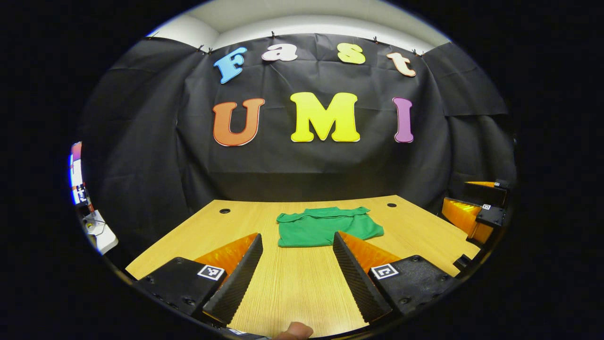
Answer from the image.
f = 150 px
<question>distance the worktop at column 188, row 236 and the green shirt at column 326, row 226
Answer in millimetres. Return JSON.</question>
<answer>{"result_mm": 494}</answer>
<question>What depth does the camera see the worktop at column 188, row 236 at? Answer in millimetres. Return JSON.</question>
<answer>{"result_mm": 372}</answer>
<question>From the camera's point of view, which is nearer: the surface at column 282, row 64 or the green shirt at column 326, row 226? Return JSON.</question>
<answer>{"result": "green shirt at column 326, row 226"}</answer>
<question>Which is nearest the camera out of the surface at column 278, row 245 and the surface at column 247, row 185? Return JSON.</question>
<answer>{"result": "surface at column 278, row 245"}</answer>
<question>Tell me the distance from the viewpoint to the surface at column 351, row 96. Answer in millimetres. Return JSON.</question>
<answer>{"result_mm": 656}</answer>
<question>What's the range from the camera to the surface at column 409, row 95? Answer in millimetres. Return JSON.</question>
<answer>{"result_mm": 570}</answer>
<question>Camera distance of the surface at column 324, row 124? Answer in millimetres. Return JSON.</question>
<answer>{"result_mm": 688}</answer>
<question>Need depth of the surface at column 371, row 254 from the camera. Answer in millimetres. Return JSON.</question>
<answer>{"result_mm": 95}</answer>
